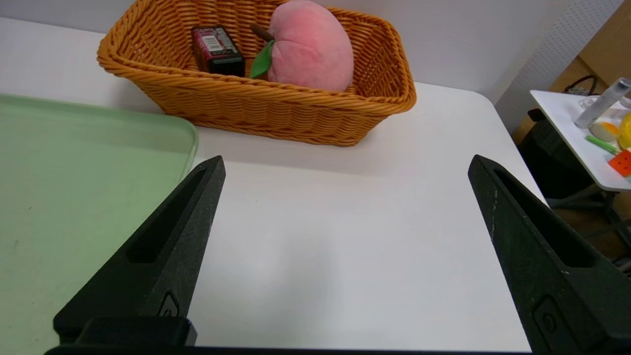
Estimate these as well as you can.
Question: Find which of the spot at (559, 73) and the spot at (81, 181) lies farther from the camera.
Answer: the spot at (559, 73)

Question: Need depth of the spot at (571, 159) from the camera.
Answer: 53.4 inches

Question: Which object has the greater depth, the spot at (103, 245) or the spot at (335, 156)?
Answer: the spot at (335, 156)

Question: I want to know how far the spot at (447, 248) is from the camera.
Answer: 12.5 inches

